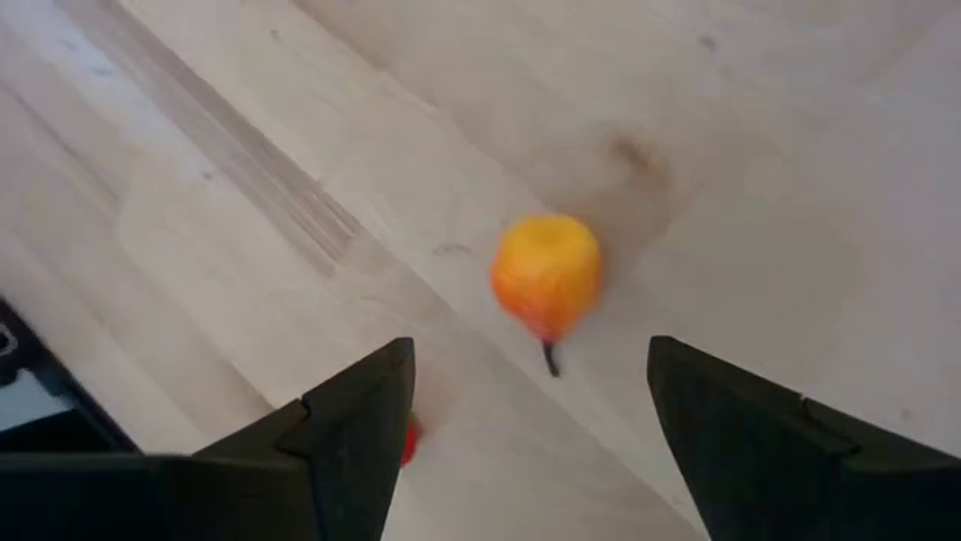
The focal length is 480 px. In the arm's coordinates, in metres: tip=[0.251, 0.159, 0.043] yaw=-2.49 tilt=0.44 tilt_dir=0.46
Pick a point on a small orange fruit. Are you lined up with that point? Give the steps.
Small orange fruit: pixel (545, 272)
Going straight down, the gripper lands at: (559, 315)
Gap right in the image ≈ -0.004 m
Gap up in the image ≈ 0.012 m
Image right, in the arm's axes = (cos(yaw), sin(yaw)) = (cos(-2.49), sin(-2.49)) = (-0.795, -0.606)
Image up, in the arm's axes = (-sin(yaw), cos(yaw)) = (0.606, -0.795)
Move = gap right × image right + gap up × image up = -0.004 × (-0.795, -0.606) + 0.012 × (0.606, -0.795) = (0.010, -0.007) m
Goal = tip + move = (0.251, 0.159) + (0.010, -0.007) = (0.261, 0.152) m
Distance to move = √(0.010² + (-0.007)²) = 0.012 m
Lined up (within 0.02 m)? 0.012 < 0.02, so yes
